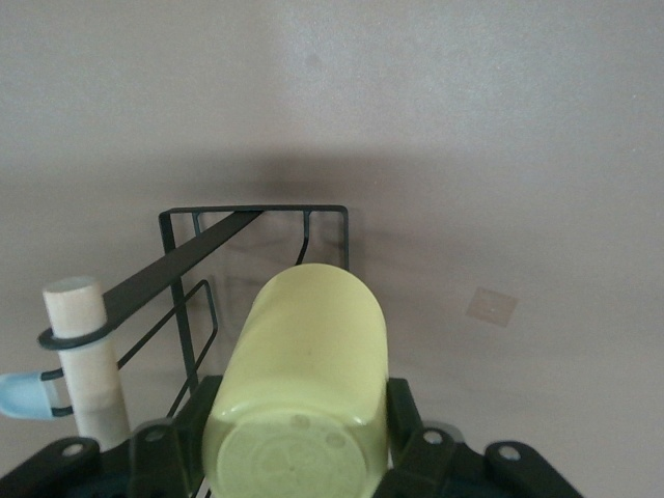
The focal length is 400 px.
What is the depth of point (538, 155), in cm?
24.5
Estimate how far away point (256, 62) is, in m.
0.248
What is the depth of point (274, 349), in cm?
13.1
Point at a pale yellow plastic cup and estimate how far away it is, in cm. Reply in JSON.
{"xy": [296, 430], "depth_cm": 11.1}
